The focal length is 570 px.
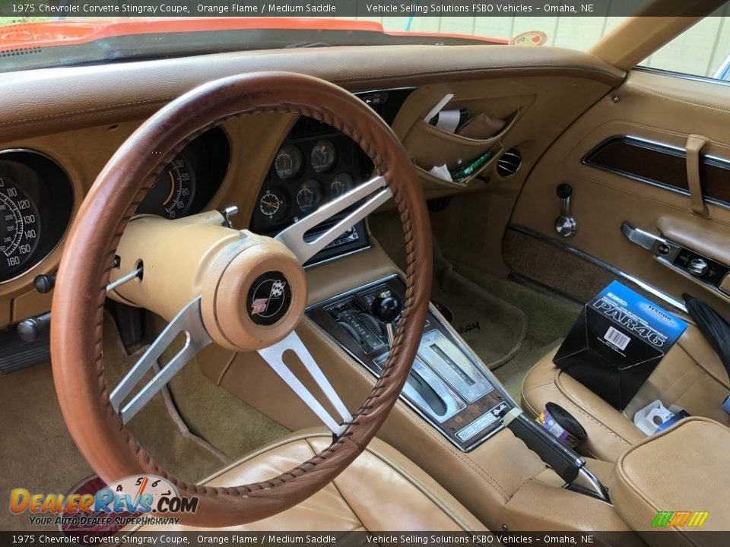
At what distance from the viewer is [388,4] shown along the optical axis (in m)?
1.72

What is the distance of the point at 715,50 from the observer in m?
1.70

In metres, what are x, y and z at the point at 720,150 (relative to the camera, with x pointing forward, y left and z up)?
(1.49, -0.92, 0.32)

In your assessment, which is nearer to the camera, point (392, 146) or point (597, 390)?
point (392, 146)

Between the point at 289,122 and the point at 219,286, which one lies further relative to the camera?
the point at 289,122

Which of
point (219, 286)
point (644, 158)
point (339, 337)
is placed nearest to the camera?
point (219, 286)

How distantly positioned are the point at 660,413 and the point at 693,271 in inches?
17.1

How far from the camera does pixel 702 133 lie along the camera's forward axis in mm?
1517

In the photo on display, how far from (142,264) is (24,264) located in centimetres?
33

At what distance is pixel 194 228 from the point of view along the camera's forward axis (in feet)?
2.67

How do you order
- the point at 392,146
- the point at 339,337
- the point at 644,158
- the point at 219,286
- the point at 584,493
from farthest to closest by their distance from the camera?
the point at 644,158
the point at 339,337
the point at 584,493
the point at 392,146
the point at 219,286

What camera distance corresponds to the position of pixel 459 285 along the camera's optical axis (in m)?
2.19

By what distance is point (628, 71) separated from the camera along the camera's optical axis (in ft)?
5.46

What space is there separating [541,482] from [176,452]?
35.9 inches

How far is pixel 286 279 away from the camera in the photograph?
0.75 m

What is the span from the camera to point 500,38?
1.80 meters

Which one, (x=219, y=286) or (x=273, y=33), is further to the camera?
(x=273, y=33)

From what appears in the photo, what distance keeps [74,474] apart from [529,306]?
1498 mm

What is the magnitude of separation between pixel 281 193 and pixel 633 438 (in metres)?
0.98

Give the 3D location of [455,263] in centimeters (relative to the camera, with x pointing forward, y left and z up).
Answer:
(225, -35, 4)

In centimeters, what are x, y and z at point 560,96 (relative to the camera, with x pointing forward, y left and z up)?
(166, -57, 51)

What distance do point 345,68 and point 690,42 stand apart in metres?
1.16

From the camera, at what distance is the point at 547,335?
2004 millimetres
